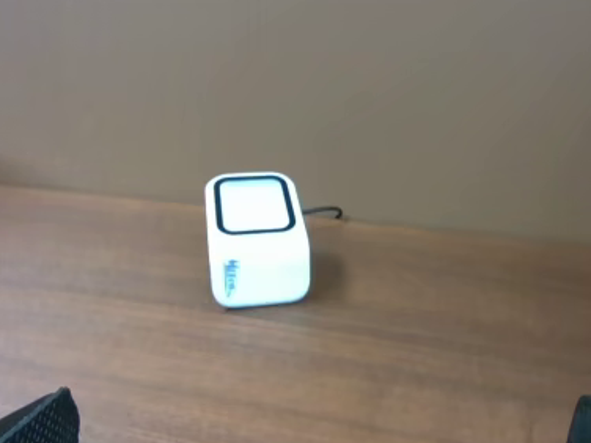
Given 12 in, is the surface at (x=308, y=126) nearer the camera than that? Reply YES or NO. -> NO
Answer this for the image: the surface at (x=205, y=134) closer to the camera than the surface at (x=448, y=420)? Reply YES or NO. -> NO
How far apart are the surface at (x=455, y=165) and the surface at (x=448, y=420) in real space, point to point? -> roughly 13.2 in
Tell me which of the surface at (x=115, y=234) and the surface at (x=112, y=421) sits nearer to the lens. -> the surface at (x=112, y=421)
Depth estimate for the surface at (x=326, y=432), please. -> roughly 13.1 in
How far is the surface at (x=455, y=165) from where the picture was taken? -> roughly 23.4 in
